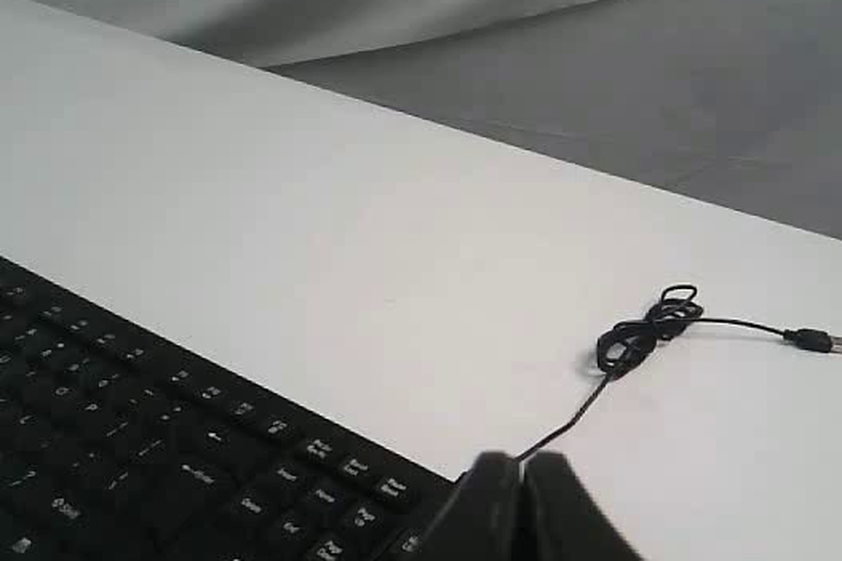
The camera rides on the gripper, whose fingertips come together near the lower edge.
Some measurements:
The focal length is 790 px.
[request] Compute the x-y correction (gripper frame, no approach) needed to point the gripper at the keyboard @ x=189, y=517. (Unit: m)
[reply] 0.120 m to the left, 0.096 m down
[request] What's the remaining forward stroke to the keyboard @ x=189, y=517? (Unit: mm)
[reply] 154 mm
